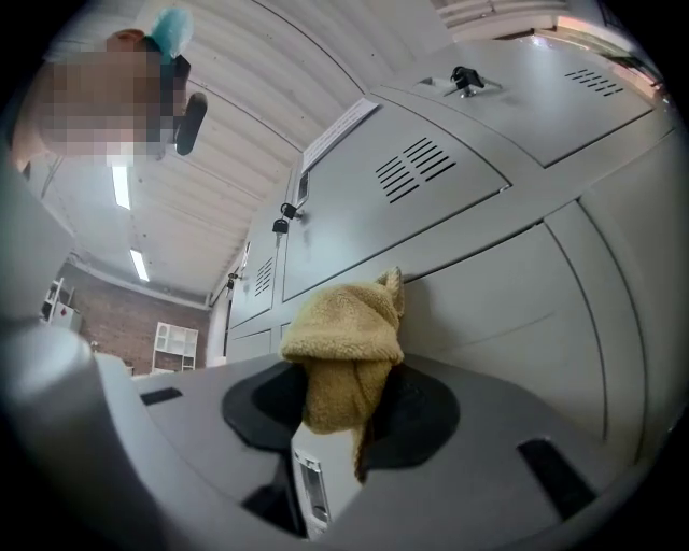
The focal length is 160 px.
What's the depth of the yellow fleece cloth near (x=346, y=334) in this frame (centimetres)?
6.9
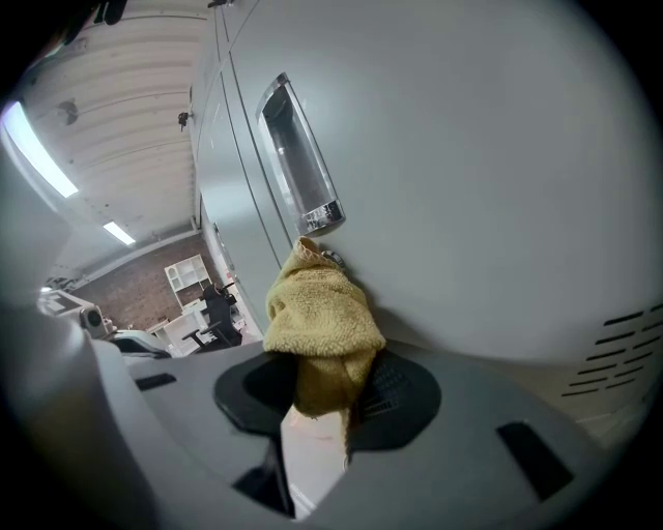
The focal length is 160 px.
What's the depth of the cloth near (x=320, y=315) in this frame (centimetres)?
7.3
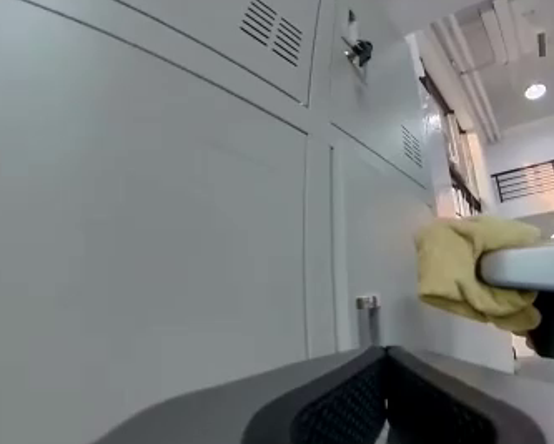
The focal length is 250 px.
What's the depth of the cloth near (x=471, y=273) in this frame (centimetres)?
12.3
